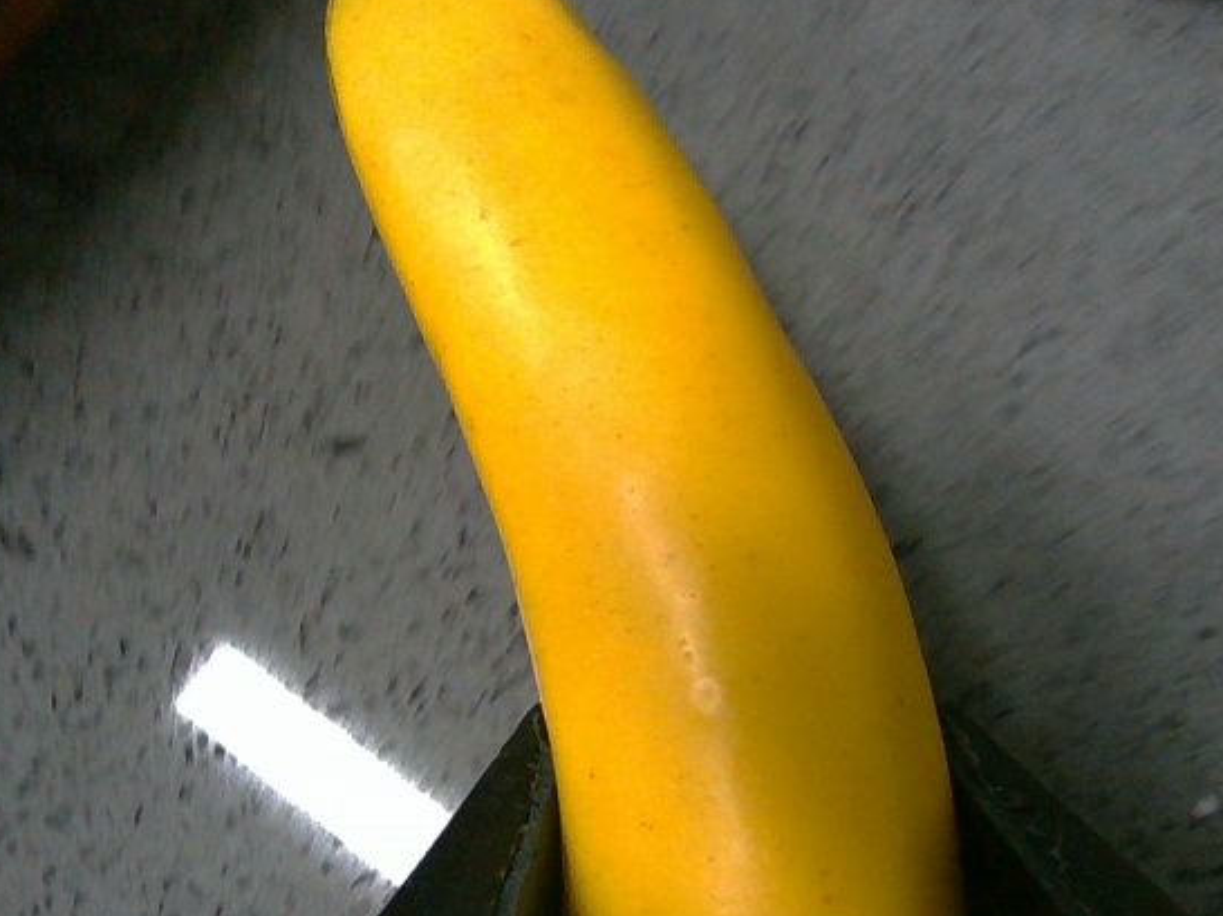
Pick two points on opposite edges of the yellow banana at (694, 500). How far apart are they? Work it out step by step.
True size ≈ 3.4 cm
Opposite edges: (505, 548), (852, 460)
Apparent size = sqrt((852 - 505)^2 + (548 - 460)^2) = 358 px
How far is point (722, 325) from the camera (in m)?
0.081
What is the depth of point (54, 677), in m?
0.126
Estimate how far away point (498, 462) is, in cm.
8.4
